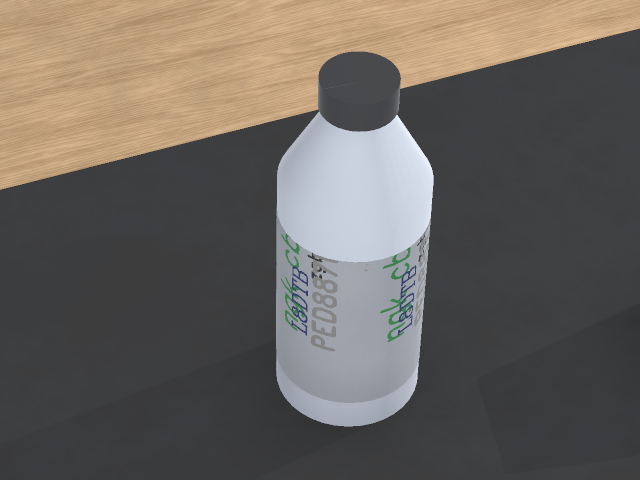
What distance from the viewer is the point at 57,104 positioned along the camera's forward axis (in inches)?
74.12

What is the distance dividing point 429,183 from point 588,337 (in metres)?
0.14

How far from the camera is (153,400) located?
0.80 metres

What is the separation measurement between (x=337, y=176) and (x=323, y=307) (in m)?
0.06

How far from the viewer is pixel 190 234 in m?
0.87

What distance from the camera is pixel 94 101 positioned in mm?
1887

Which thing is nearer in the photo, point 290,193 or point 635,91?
point 290,193

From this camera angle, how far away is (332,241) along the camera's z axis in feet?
2.34

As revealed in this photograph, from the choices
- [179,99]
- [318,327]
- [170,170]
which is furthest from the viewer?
[179,99]

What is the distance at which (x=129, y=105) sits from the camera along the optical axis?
1.88 metres

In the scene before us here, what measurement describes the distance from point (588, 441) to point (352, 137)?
178 millimetres

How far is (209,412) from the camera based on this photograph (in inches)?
31.17

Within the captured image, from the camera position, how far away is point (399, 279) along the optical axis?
28.91 inches

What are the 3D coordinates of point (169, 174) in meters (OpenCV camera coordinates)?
(-0.070, -0.031, 0.893)

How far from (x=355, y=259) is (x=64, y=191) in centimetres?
21.4

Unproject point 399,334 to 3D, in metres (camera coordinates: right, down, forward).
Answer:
(0.032, 0.037, 0.758)

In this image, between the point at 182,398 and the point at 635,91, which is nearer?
the point at 182,398

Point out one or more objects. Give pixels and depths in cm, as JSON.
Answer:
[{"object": "bottle", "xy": [352, 249], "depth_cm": 71.5}]
